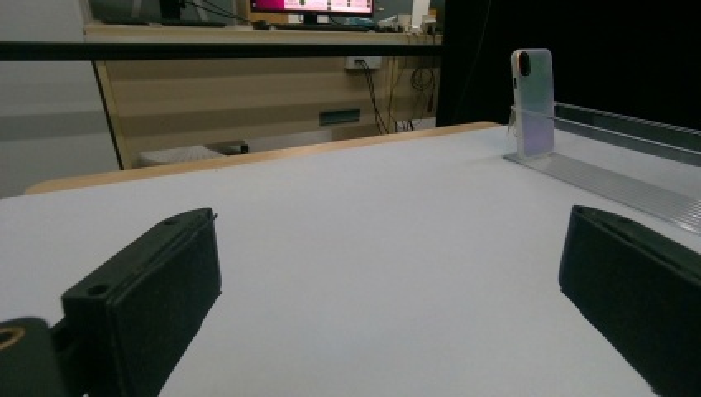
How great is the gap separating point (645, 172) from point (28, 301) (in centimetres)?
57.5

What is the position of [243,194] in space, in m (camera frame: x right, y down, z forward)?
(-0.114, -0.005, 0.379)

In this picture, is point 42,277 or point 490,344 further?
point 42,277

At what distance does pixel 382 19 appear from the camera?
2.142 meters

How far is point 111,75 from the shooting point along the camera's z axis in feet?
3.929

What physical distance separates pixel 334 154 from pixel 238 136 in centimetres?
111.6

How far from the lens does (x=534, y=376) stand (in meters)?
0.191

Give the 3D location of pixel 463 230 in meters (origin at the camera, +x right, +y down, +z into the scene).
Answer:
(0.102, 0.029, 0.327)

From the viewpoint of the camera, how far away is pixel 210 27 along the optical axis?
1.465 m

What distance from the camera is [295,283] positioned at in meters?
0.253

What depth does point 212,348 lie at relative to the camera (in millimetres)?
201

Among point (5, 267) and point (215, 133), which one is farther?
point (215, 133)

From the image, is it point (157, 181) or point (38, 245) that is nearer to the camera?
point (38, 245)

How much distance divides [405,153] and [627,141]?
0.264m

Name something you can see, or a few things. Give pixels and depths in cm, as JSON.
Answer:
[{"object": "phone case", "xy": [529, 100], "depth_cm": 48.0}]

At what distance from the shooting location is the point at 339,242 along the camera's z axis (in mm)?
304

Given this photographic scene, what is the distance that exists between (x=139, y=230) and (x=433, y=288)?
0.817 feet

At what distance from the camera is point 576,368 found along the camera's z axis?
0.196 m
